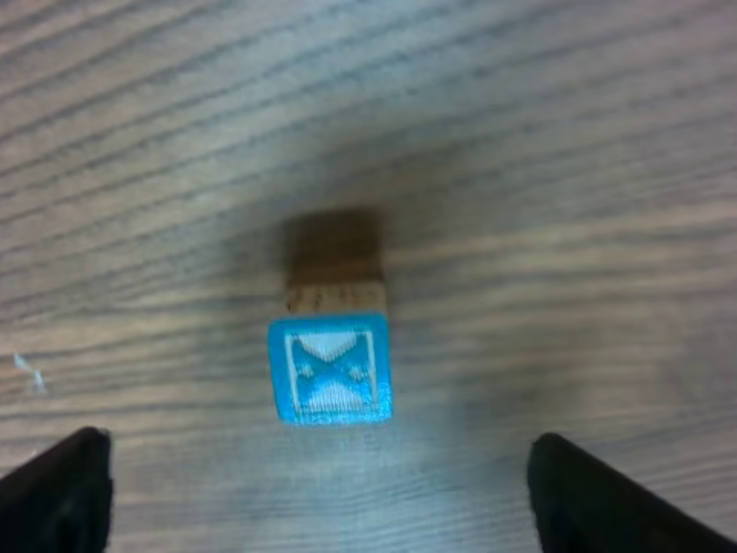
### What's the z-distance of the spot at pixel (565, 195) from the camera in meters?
Approximately 0.146 metres.

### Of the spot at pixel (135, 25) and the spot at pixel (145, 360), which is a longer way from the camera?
The spot at pixel (145, 360) sits farther back.

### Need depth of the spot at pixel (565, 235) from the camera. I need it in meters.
It's roughly 0.149 metres from the lens.

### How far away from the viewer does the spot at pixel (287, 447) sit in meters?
Roughly 0.167 metres from the viewpoint.

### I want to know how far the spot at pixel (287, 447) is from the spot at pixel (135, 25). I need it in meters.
~0.138 metres

